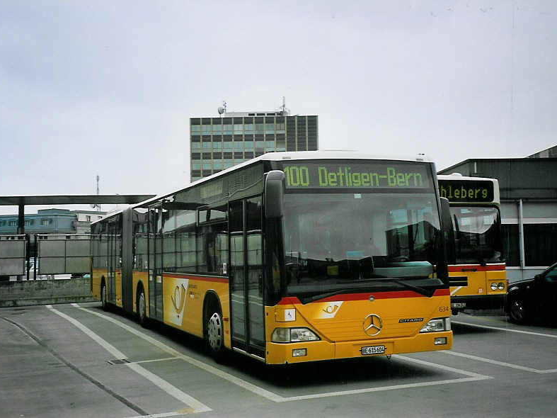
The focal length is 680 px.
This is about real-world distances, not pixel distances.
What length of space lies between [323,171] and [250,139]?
13.3 ft

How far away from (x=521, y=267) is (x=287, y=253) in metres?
11.2

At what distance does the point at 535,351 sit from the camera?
10.9 metres

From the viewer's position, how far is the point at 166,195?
43.1 ft

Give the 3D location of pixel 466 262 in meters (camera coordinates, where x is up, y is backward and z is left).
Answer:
(-1.06, -13.60, -3.74)

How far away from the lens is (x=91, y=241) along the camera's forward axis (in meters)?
22.8

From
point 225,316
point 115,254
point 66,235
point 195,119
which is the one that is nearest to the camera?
point 225,316

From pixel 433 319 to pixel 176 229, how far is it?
540 cm

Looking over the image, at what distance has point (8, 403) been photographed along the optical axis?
309 inches

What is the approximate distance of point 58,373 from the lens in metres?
9.95

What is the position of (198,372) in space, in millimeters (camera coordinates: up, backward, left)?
(-2292, -9611, 1124)

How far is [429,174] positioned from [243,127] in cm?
452

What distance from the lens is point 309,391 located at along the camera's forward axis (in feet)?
26.5

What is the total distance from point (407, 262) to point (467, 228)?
5.68 meters

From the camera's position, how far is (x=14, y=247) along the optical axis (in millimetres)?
16197

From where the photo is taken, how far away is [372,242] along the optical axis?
8.26 metres

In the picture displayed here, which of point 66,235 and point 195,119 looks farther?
point 66,235

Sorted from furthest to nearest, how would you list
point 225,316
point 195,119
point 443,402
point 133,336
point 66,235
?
point 66,235 → point 133,336 → point 195,119 → point 225,316 → point 443,402

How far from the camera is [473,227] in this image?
45.1 feet

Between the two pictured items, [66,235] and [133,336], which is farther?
[66,235]

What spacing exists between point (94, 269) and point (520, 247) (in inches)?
523

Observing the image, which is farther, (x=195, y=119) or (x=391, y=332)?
(x=195, y=119)

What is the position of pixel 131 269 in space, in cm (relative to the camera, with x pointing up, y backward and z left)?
(-145, -1635, 350)
